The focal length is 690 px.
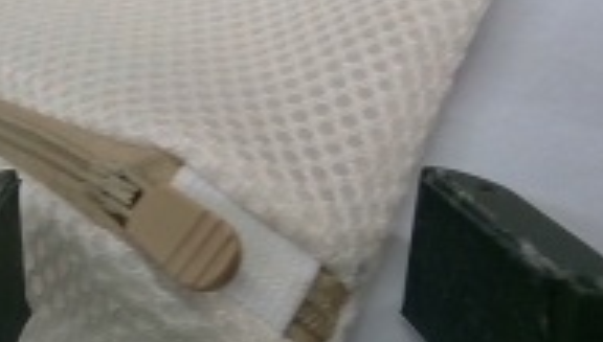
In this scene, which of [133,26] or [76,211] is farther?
[133,26]

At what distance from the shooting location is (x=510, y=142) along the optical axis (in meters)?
0.124

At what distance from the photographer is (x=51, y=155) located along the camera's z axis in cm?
10.6

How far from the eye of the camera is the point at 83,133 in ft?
0.355

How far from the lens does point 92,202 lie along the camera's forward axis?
99 mm

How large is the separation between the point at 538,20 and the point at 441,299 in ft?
0.231

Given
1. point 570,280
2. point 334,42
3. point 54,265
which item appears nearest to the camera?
point 570,280

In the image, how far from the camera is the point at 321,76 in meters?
0.115

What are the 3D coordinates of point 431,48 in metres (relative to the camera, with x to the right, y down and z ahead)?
(0.020, -0.020, 0.116)

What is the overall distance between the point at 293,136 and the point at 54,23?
65 millimetres

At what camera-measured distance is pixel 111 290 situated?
0.309ft

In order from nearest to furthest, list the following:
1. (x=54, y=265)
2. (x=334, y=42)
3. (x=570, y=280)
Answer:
(x=570, y=280) < (x=54, y=265) < (x=334, y=42)

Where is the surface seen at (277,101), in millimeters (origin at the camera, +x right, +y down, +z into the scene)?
(-4, -11, 113)

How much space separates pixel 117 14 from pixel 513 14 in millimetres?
76

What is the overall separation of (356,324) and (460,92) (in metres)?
0.045

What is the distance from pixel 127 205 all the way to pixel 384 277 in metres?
0.038

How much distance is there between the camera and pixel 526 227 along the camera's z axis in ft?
0.266

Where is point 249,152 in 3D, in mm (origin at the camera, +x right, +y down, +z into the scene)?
(-8, -3, 104)

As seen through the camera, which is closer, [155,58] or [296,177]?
[296,177]

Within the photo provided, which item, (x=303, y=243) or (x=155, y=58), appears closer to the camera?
(x=303, y=243)

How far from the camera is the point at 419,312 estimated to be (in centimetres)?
9.4

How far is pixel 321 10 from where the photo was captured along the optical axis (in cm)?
12.8
